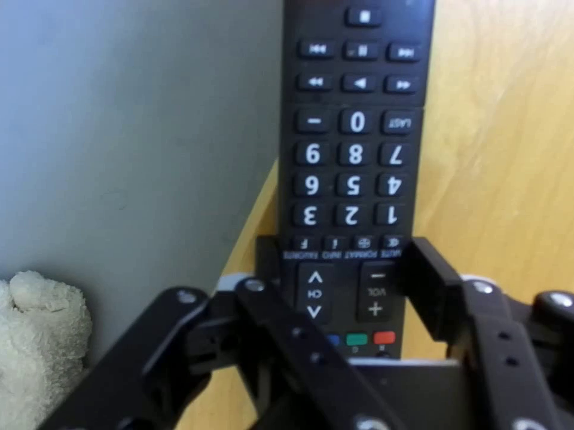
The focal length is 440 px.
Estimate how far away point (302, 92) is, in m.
0.14
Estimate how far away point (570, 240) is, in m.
0.19
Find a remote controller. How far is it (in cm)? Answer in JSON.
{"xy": [356, 42], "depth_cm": 13.9}
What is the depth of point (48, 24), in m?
0.36
